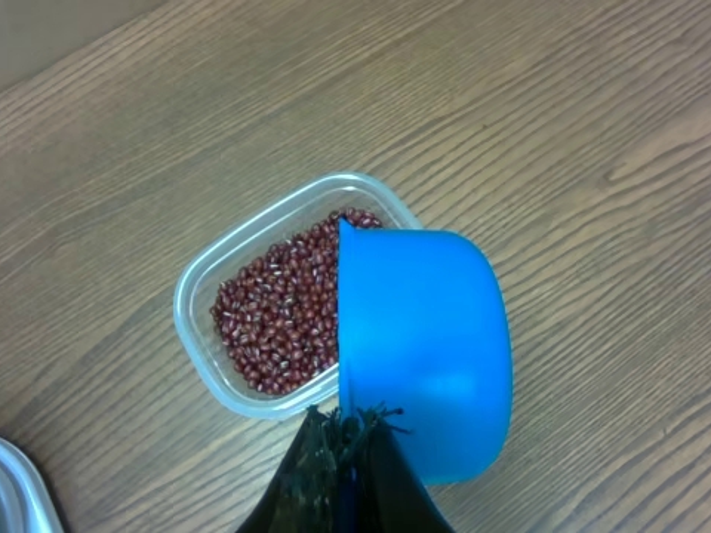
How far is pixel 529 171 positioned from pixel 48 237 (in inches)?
15.57

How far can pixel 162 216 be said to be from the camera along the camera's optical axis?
39.2 centimetres

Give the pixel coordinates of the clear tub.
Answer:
(209,289)

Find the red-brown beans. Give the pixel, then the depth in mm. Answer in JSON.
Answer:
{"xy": [277, 314], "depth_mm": 314}

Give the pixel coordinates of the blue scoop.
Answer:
[424, 348]

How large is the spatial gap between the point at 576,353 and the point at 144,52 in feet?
1.468

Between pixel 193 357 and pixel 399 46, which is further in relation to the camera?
pixel 399 46

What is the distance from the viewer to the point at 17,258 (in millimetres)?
389

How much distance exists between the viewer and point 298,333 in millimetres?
307

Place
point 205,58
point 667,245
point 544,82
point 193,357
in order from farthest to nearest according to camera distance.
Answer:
point 205,58
point 544,82
point 667,245
point 193,357

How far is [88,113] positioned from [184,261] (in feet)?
0.565

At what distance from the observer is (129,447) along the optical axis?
1.126 feet

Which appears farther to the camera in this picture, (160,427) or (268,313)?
(160,427)

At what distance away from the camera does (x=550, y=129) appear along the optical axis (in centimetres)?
39.3

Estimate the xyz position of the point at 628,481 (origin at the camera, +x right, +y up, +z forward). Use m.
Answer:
(0.183, -0.144, 0.318)

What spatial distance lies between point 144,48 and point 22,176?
157 millimetres

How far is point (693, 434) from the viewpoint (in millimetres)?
324

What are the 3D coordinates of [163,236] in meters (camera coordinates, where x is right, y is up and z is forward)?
(-0.154, 0.024, 0.387)

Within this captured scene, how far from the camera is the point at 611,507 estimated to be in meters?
0.315

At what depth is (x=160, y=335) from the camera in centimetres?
36.5
